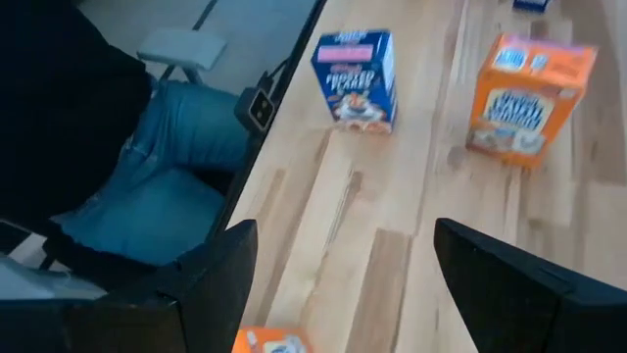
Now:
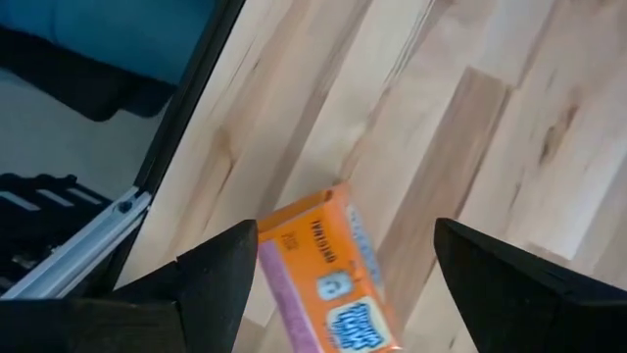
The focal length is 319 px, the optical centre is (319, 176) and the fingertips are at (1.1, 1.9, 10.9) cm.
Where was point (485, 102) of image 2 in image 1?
[395, 251]
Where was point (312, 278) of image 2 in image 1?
out of view
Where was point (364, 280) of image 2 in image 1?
out of view
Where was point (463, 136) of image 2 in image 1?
[385, 279]
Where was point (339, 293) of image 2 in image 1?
out of view
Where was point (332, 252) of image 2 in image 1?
out of view
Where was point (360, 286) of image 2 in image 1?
out of view
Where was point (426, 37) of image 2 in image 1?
[346, 214]
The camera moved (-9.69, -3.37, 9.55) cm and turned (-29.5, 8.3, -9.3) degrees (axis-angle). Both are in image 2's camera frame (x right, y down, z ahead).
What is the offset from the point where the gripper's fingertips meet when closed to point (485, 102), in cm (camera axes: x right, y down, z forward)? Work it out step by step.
Same point in image 1: (395, 251)
Lens distortion: small
With the camera's turn undone = (395, 251) rotated by (29.5, -8.3, 9.3) degrees = (348, 91)
Parallax in x = 348 - 485 = -137 px
Pixels from centre = 348 - 319 = 29 px
Depth = (focal length * move right - pixels from centre * move ahead) / parallax = (319 * (-9.69) - 29 * 9.55) / (-137) = (-3091.11 - 276.95) / (-137) = -3368.06 / (-137) = 24.6 cm
Right of the camera = (x - centre x) * depth / focal length = (485 - 319) * 24.6 / 319 = 12.8 cm
Down from the camera = (y - centre y) * depth / focal length = (102 - 176) * 24.6 / 319 = -5.7 cm
From the fingertips = (right, down, depth) - fingertips = (12.8, -5.7, 24.6) - (1.1, 1.9, 10.9) = (11.7, -7.6, 13.7) cm
Between the fingers? no
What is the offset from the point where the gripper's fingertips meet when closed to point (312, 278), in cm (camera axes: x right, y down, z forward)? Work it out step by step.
Same point in image 1: out of view, so can't triangulate
Depth by eye ~ 13.8 cm
Right of the camera = (x - centre x) * depth / focal length = (312 - 319) * 13.8 / 319 = -0.3 cm
Down from the camera = (y - centre y) * depth / focal length = (278 - 176) * 13.8 / 319 = 4.4 cm
From the fingertips = (right, down, depth) - fingertips = (-0.3, 4.4, 13.8) - (1.1, 1.9, 10.9) = (-1.4, 2.5, 2.9) cm
Between the fingers? no
